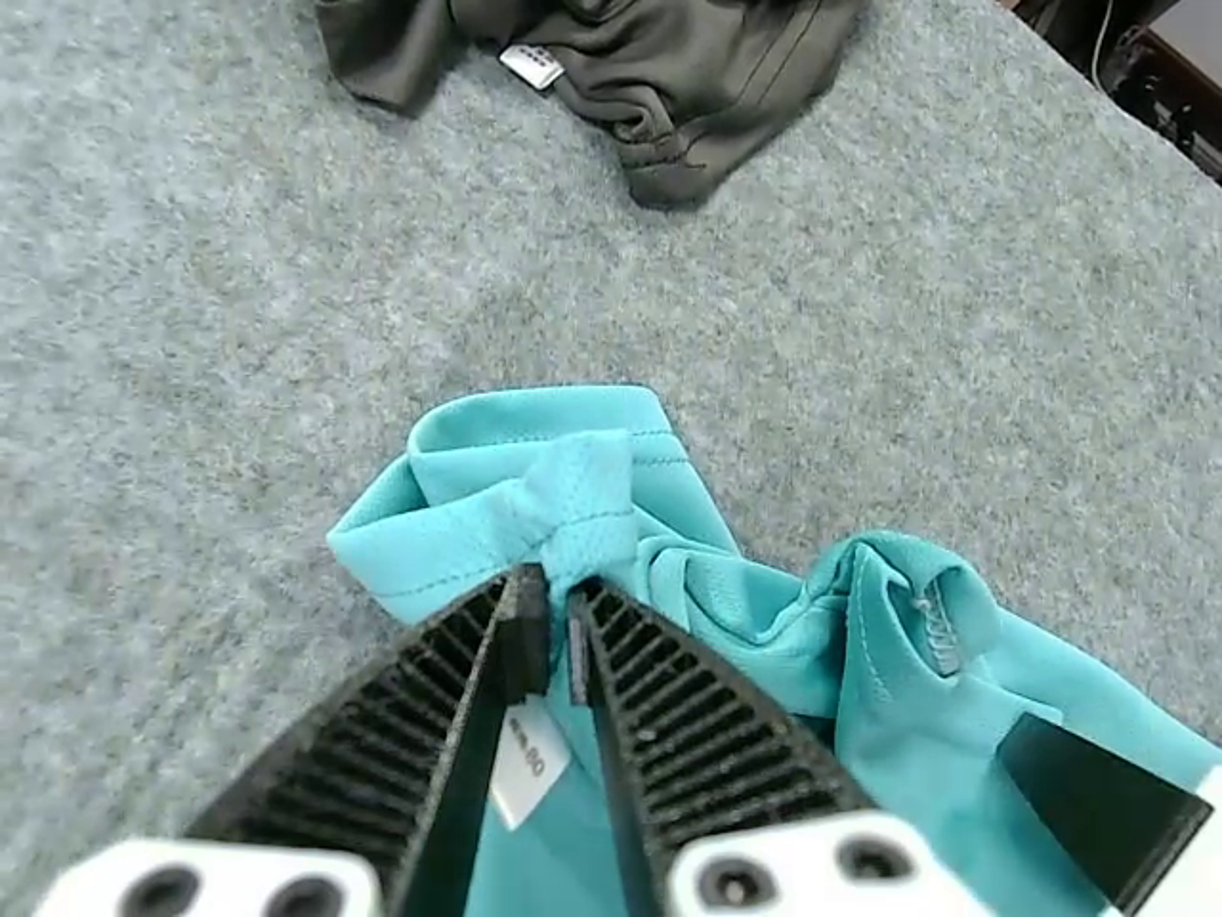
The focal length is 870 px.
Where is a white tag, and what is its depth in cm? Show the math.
Position in the image: (531, 62)
Edge pixels: (511, 47), (555, 81)
Span in the image = √((555 − 511)² + (81 − 47)²) = 56 px
Real span ≈ 1.7 cm
Distance from the camera = focal length × real span / span in the image = 870 × 1.7 / 56 = 26.4 cm
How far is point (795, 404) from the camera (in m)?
0.246
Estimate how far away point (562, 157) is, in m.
0.252
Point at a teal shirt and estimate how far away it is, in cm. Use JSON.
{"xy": [600, 511], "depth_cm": 14.2}
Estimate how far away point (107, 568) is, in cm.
18.0
